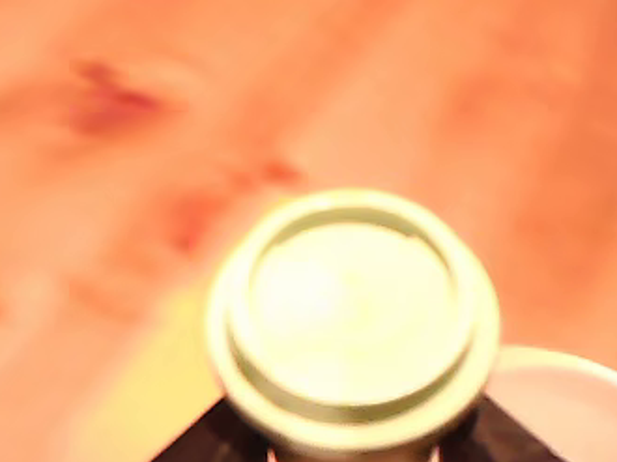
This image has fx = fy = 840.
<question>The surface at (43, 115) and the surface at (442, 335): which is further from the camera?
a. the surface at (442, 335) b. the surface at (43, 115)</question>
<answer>b</answer>
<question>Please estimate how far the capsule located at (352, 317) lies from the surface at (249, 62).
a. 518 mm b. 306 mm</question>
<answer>b</answer>
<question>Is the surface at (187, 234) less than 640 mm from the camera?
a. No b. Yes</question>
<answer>b</answer>
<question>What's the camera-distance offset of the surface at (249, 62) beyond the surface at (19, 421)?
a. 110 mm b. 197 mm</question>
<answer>a</answer>
